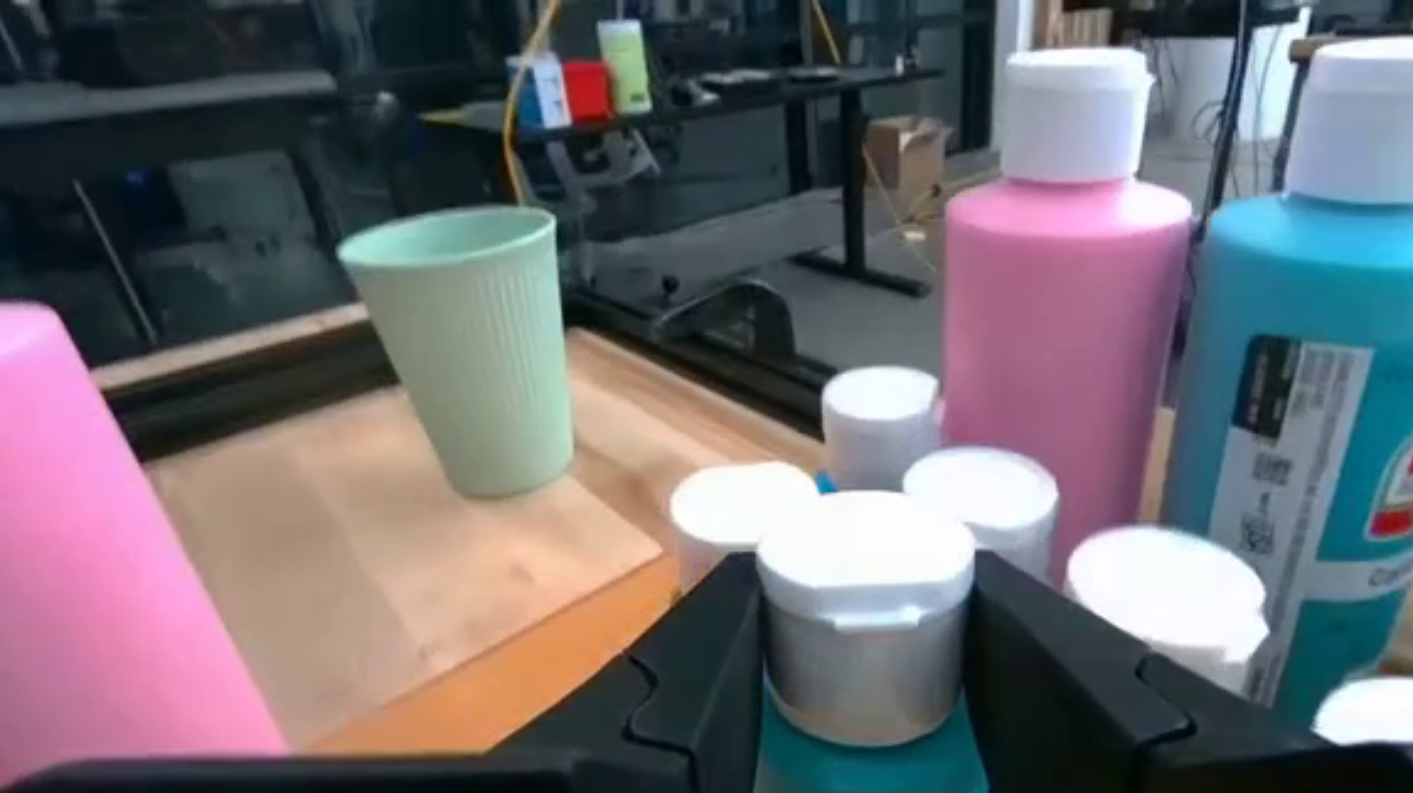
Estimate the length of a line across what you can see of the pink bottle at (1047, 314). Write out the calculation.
True size ≈ 4.5 cm
Edges: (945, 313), (1171, 316)
Size in the image = √((1171 - 945)² + (316 - 313)²) = 226 px
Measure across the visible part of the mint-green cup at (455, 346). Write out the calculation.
True size ≈ 12.3 cm
Edges: (444, 213), (468, 495)
Size in the image = √((468 - 444)² + (495 - 213)²) = 283 px
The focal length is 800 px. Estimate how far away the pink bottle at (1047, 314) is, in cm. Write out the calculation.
Depth = focal length × true size / size in the image = 800 × 4.5 / 226 = 15.9 cm
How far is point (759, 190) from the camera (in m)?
4.21
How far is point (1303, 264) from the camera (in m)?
0.13
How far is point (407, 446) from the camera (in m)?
0.39
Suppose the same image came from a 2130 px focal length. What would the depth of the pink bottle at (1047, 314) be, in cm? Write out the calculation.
Depth = focal length × true size / size in the image = 2130 × 4.5 / 226 = 42.4 cm
